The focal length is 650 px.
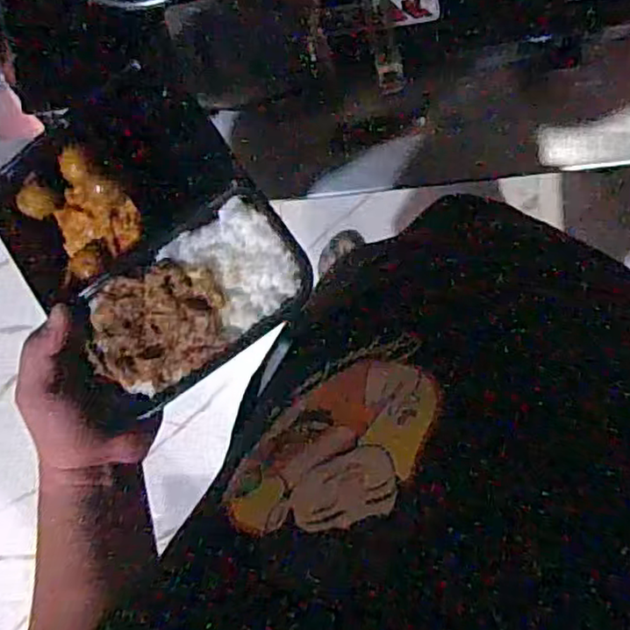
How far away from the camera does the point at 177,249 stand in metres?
0.460

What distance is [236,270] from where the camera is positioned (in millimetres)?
449

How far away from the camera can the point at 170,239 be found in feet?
1.534

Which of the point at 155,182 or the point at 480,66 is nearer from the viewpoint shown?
the point at 155,182

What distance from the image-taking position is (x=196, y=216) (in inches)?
18.19

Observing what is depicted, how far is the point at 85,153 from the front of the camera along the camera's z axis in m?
0.475

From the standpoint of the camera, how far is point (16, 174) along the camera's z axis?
18.85 inches

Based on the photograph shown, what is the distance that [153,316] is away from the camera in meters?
0.463

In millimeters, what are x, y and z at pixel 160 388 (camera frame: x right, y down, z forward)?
(-110, 49, 471)

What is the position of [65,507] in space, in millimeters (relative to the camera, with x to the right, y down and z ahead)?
(-179, 134, 491)

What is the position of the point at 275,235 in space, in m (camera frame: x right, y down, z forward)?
(-0.028, -0.058, 0.450)

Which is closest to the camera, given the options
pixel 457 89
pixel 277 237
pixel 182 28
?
pixel 277 237

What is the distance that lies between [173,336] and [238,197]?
107 millimetres

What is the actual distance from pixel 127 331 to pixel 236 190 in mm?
127

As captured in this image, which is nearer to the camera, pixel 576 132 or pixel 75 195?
pixel 75 195

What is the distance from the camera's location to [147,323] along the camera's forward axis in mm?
465

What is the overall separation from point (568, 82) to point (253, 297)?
1.434ft

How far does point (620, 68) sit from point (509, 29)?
123 millimetres

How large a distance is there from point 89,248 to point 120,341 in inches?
2.93

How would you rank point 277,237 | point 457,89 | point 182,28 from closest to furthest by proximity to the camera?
point 277,237, point 182,28, point 457,89

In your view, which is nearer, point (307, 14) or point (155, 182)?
point (155, 182)

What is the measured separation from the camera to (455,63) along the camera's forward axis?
2.139ft

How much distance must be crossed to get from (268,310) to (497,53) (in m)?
0.401
